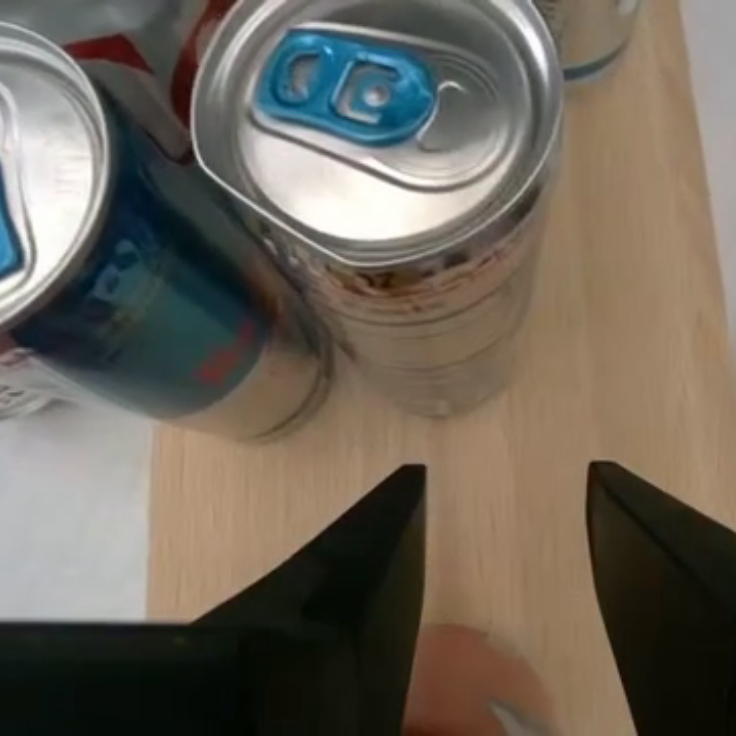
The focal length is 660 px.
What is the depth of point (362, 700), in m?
0.063
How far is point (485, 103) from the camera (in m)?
0.091
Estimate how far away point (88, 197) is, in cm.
9.5
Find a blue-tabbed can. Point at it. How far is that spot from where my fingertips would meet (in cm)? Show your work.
Where the fingertips would meet: at (500, 490), depth ≈ 11.0 cm
Blue-tabbed can: at (5, 254), depth ≈ 9.3 cm
Forward = object depth − fingertip depth = 9.3 − 11.0 = -1.7 cm
Right of the fingertips ≈ -7.2 cm
Down from the fingertips ≈ -3.6 cm
Distance = √(forward² + right² + down²) = √((-1.7)² + (-7.2)² + (-3.6)²) = 8.2 cm
